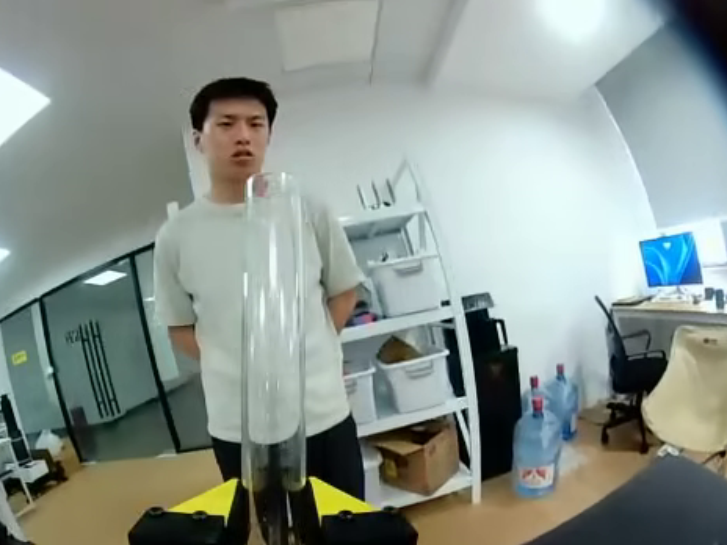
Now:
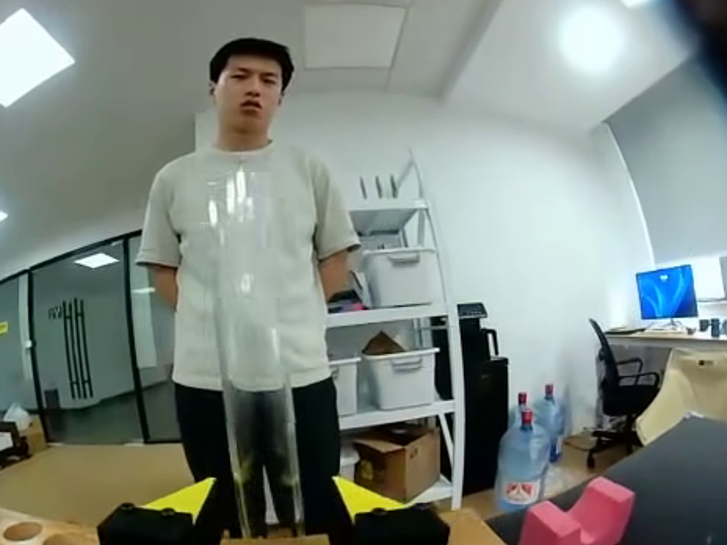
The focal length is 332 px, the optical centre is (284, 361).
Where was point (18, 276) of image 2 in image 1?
[29, 305]
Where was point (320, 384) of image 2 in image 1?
[339, 425]
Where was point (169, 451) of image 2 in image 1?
[202, 458]
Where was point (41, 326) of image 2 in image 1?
[60, 351]
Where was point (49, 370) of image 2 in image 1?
[73, 392]
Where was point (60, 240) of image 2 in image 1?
[67, 265]
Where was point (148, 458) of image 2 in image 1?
[182, 467]
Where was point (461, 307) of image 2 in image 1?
[467, 299]
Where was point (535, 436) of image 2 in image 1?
[546, 423]
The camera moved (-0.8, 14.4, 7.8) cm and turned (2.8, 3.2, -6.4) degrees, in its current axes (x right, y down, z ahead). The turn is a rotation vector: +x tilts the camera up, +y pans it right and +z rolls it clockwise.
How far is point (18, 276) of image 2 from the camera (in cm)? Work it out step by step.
Same point in image 1: (29, 305)
Lens distortion: too large to triangulate
Estimated depth ≈ 329.4 cm
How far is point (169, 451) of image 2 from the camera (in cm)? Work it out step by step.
Same point in image 1: (202, 458)
Lens distortion: too large to triangulate
Estimated depth ≈ 296.8 cm
